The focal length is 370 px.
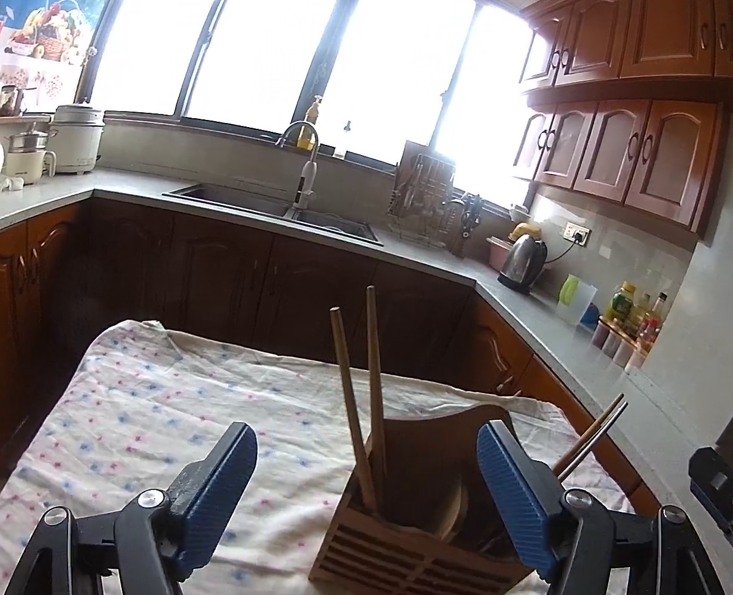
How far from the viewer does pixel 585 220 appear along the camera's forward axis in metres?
1.491

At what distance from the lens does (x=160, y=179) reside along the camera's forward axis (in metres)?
1.375

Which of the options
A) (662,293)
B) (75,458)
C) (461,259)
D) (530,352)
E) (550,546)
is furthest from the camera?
(461,259)

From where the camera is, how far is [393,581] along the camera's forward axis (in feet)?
0.688

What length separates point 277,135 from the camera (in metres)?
1.675

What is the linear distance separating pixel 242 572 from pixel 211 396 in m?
0.228

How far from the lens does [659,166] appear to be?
813mm

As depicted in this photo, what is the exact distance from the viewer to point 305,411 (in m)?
0.437

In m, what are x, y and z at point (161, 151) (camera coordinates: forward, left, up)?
(1.499, 0.996, 0.738)

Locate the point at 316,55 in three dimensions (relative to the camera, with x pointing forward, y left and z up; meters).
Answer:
(1.574, 0.250, 1.249)

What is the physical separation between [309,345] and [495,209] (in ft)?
4.029

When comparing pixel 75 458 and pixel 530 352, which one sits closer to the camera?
pixel 75 458

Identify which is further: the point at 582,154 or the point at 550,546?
the point at 582,154

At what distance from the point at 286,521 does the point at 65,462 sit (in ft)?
0.740

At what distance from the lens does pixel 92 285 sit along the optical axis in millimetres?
1106

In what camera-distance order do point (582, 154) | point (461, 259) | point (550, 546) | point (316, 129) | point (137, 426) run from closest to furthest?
point (550, 546) < point (137, 426) < point (582, 154) < point (316, 129) < point (461, 259)

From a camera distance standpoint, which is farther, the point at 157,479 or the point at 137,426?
the point at 137,426

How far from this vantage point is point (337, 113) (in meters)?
1.644

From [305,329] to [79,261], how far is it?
2.942 feet

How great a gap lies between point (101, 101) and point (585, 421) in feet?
8.325

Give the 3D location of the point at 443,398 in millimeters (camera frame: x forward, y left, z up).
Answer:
(545, -120, -155)

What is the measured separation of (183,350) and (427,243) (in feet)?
4.394

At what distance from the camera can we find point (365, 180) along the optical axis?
1.654 metres
